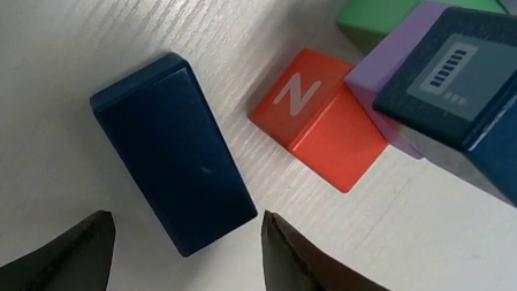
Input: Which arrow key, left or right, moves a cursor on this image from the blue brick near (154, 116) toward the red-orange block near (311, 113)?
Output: right
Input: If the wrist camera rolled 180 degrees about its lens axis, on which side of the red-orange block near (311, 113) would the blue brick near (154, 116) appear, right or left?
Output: right
